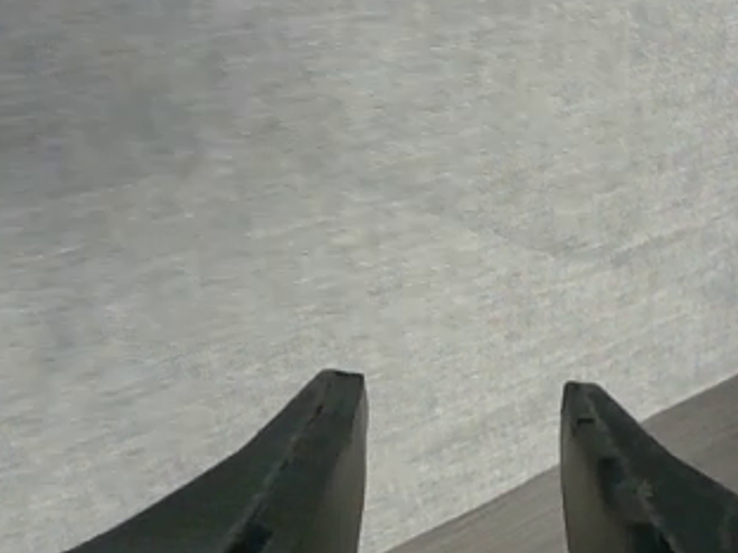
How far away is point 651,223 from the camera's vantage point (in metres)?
0.274

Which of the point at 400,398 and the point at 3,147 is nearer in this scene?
the point at 3,147

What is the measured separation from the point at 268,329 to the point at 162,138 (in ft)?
0.180

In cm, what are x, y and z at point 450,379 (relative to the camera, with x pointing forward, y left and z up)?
(26.1, -2.3, -2.9)

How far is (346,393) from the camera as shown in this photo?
132mm

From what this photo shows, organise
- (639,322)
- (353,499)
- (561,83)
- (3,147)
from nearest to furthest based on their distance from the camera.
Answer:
(353,499) < (3,147) < (561,83) < (639,322)

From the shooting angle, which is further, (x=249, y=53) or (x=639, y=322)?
(x=639, y=322)

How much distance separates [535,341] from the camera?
0.272 meters

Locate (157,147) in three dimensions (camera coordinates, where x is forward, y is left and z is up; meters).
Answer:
(0.190, 0.041, 0.025)

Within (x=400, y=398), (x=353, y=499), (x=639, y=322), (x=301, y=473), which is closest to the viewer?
(x=301, y=473)

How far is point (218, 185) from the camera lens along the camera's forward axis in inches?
7.86

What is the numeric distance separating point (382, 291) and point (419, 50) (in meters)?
0.061

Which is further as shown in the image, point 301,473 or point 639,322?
point 639,322

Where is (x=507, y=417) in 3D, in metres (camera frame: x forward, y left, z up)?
(0.280, -0.042, -0.043)

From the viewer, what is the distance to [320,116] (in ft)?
0.668

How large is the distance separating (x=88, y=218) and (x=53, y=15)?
4.0 cm

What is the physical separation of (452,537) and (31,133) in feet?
0.602

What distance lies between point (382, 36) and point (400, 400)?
0.332ft

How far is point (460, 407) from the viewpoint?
268 mm

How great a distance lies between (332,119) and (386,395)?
0.082 metres

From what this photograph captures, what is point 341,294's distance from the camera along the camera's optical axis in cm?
22.8

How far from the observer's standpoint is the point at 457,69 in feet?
0.705

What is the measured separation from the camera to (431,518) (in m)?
0.285
